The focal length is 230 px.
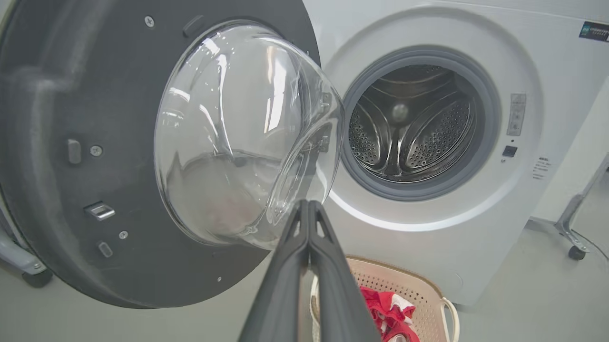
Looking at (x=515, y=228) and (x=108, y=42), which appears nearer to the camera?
(x=108, y=42)

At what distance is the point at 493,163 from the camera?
18.36 inches

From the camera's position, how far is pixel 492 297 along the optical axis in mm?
669

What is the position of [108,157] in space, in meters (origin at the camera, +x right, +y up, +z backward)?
(-0.133, 0.007, -0.156)

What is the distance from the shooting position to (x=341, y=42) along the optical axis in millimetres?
451

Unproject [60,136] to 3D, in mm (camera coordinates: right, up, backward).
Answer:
(-143, 19, -132)

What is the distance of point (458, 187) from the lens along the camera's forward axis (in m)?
0.503

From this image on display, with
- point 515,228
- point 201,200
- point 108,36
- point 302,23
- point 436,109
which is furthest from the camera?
point 436,109

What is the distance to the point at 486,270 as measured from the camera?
1.766 ft

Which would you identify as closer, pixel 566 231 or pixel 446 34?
pixel 446 34

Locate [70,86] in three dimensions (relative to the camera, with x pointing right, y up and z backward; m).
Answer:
(-0.137, 0.048, -0.131)

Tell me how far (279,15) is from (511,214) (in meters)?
0.569

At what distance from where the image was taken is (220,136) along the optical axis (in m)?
0.208

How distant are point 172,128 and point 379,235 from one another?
0.525 m

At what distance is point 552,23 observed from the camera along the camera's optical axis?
344mm

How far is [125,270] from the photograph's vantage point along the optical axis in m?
0.182

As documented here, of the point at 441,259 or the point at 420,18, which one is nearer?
the point at 420,18

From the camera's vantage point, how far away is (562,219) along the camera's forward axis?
38.10 inches

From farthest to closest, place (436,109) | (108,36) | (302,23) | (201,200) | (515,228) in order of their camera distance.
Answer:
(436,109), (515,228), (302,23), (201,200), (108,36)

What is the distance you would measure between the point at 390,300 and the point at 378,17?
535 millimetres

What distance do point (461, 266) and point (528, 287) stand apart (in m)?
0.412

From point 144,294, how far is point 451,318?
563 millimetres

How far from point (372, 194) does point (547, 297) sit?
2.250 feet
